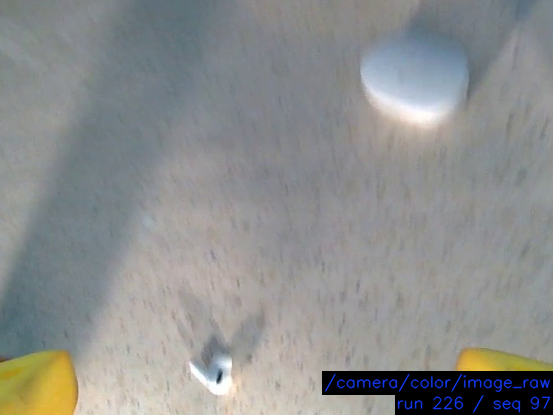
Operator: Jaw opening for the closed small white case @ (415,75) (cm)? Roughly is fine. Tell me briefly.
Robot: Approximately 6 centimeters.
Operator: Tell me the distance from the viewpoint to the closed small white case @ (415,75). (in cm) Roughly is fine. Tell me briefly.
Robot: Somewhere near 23 centimeters.
